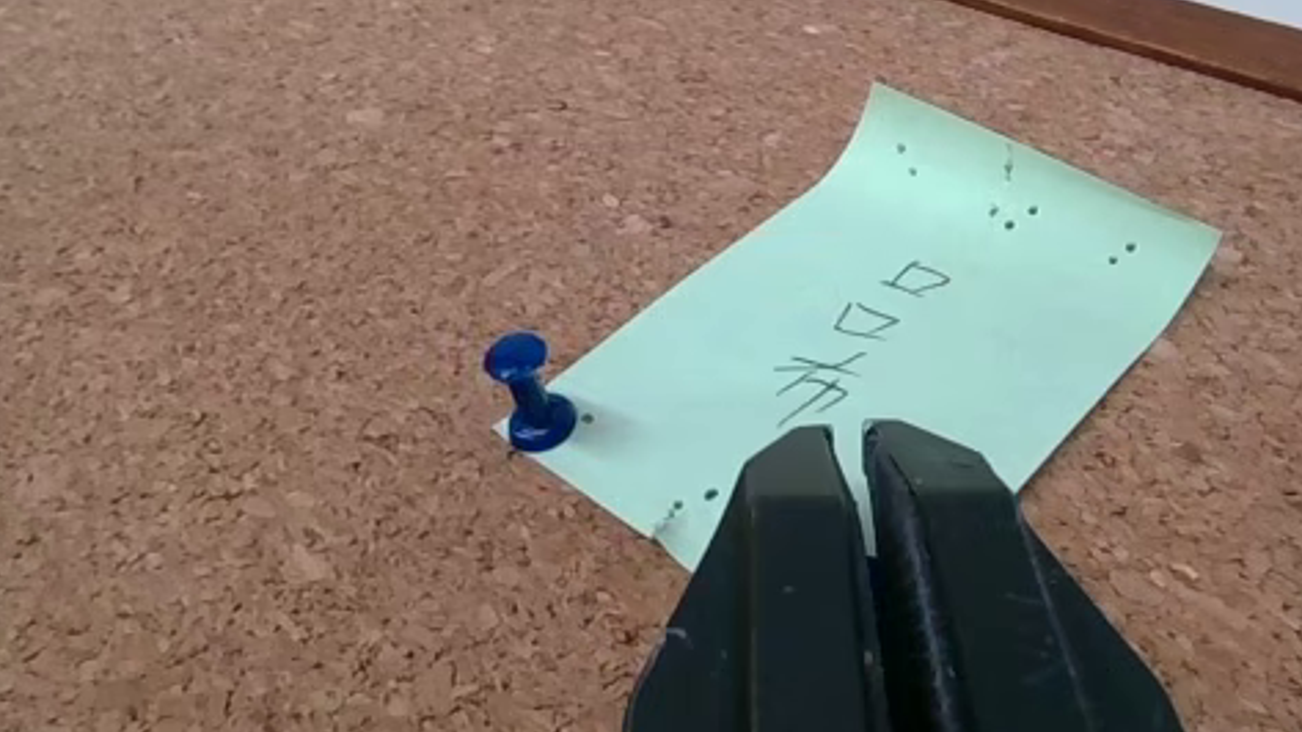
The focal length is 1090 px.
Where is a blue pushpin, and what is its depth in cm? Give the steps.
Position in the image: (529, 394)
Opposite edges: (501, 337), (552, 447)
Span in the image = √((552 − 501)² + (447 − 337)²) = 121 px
True span ≈ 1.4 cm
Distance from the camera = focal length × true span / span in the image = 1090 × 1.4 / 121 = 12.6 cm
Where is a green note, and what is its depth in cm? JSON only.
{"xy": [898, 331], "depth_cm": 13.1}
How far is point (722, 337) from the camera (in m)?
0.132
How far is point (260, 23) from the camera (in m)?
0.194
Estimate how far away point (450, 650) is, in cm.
10.3
